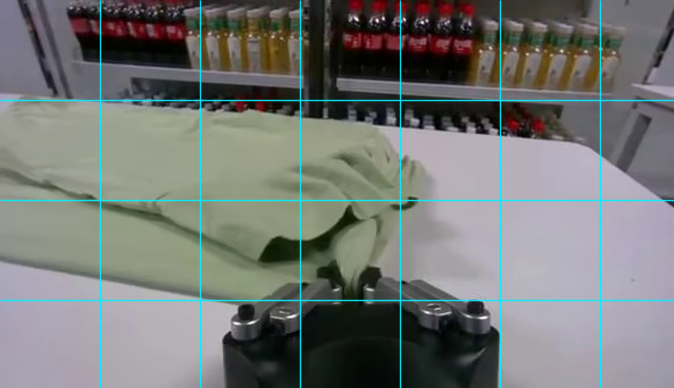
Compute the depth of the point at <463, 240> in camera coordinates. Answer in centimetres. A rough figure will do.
I'd estimate 29 cm.

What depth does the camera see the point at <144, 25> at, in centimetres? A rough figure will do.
Approximately 121 cm.

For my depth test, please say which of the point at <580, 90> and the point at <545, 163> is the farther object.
The point at <580, 90> is further.

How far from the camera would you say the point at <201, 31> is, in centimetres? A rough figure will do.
Looks like 120 cm.

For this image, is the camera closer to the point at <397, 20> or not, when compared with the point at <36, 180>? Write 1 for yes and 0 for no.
0

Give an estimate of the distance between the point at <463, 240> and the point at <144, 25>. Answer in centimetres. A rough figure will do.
Around 137 cm.

